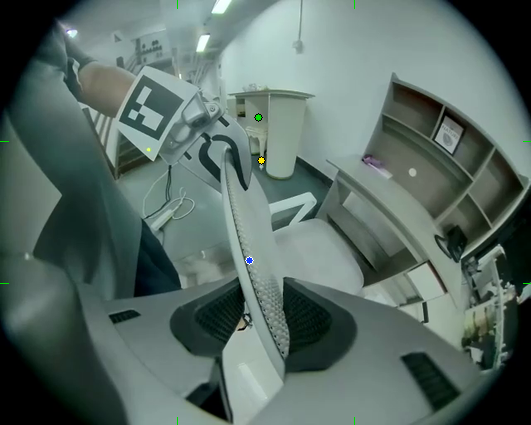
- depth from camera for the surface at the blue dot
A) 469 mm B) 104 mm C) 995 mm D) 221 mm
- B
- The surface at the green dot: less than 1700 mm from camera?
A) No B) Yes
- B
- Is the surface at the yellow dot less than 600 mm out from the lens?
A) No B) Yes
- A
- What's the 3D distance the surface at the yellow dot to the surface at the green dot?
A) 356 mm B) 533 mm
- B
